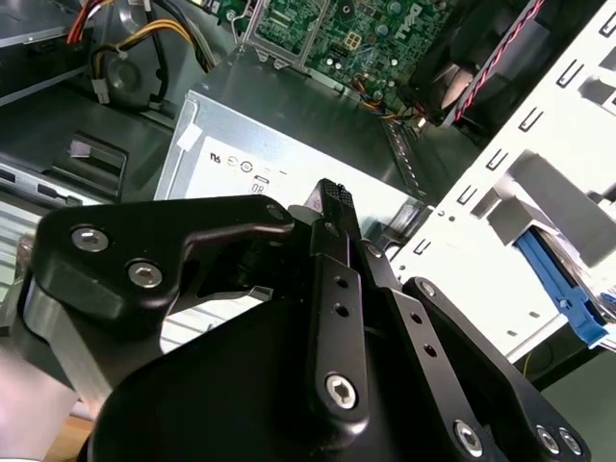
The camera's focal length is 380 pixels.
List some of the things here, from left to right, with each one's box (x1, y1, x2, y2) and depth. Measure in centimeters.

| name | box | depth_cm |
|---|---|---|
| red and black cable | [66, 0, 103, 44] | 26.1 |
| yellow and black cable | [90, 19, 192, 79] | 30.1 |
| green circuit board | [217, 0, 455, 113] | 29.3 |
| yellow and black cable | [351, 74, 412, 120] | 31.8 |
| black cooling fan | [398, 0, 604, 137] | 19.2 |
| red and black cable | [455, 0, 545, 121] | 17.9 |

